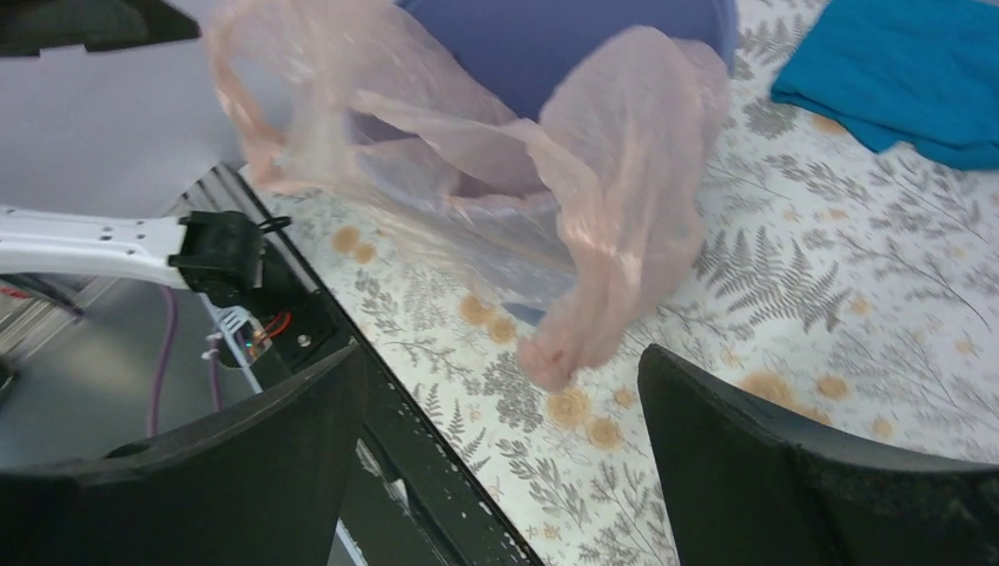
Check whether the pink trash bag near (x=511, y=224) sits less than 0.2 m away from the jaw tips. yes
